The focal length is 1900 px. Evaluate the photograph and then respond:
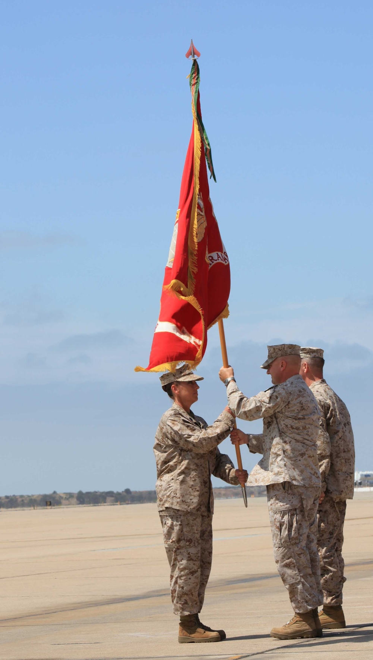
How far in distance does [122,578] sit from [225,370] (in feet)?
32.9

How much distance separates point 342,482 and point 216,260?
292cm

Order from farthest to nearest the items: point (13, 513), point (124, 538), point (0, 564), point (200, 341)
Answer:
point (13, 513), point (124, 538), point (0, 564), point (200, 341)

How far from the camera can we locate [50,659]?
43.5 ft

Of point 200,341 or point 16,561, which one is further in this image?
point 16,561

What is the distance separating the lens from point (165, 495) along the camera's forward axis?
15255 mm

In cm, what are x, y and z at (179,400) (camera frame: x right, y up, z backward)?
(-5, -59, -1591)

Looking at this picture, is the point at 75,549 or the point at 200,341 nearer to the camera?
the point at 200,341

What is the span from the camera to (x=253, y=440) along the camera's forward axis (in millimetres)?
15343

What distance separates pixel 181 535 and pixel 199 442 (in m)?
0.74

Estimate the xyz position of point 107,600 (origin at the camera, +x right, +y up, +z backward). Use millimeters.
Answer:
(-862, -2935, -20705)

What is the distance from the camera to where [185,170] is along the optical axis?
705 inches

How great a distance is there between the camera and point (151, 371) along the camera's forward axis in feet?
54.6

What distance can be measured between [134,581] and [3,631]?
7561 millimetres

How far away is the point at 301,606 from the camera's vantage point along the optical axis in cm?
1416

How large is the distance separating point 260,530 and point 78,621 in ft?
73.5

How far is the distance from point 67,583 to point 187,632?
31.5 ft

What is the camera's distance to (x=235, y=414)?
14.7 m

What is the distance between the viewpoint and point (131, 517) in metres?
56.3

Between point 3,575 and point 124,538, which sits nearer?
point 3,575

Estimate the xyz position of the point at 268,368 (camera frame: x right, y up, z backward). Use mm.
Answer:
(659, -312, -15328)

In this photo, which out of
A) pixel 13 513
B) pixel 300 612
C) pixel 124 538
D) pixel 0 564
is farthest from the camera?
pixel 13 513

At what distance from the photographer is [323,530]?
15.9m
